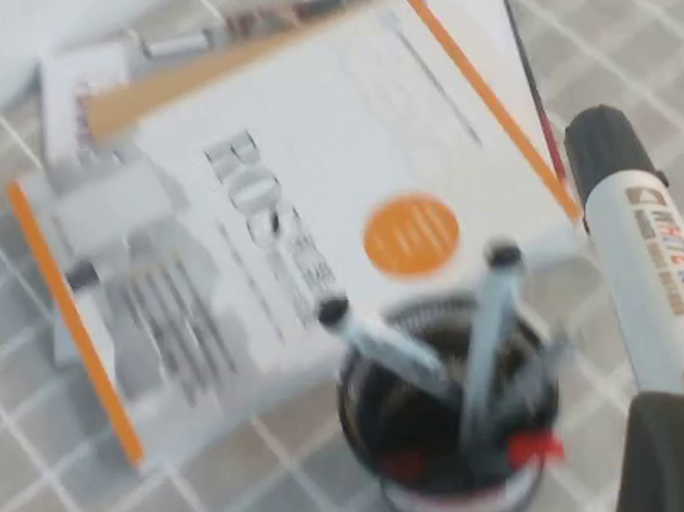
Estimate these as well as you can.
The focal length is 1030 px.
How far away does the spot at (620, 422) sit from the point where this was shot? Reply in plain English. By my estimate, the spot at (620, 422) is 495 millimeters from the camera.
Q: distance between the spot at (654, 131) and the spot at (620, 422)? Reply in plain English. Going straight from the spot at (654, 131) to the spot at (620, 422) covers 171 millimeters.
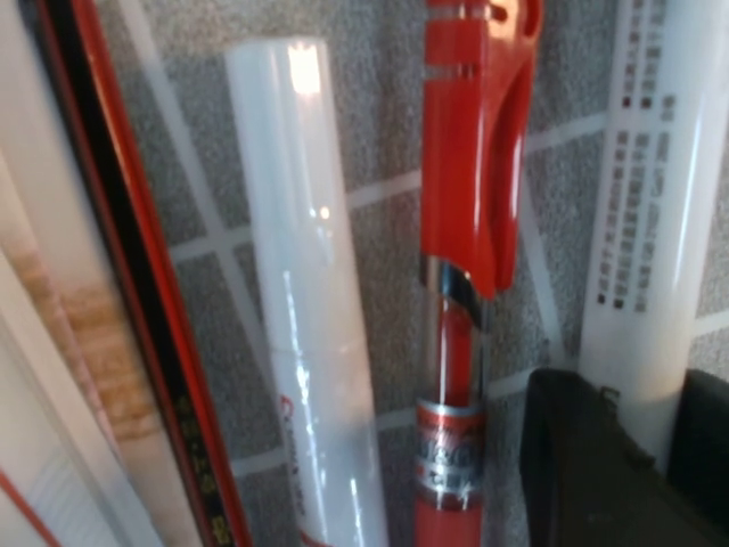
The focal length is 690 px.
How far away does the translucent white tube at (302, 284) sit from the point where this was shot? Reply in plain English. By my estimate, the translucent white tube at (302, 284) is 98 millimeters from the camera.
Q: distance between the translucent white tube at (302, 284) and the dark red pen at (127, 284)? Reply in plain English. Going straight from the translucent white tube at (302, 284) to the dark red pen at (127, 284) covers 27 millimeters.
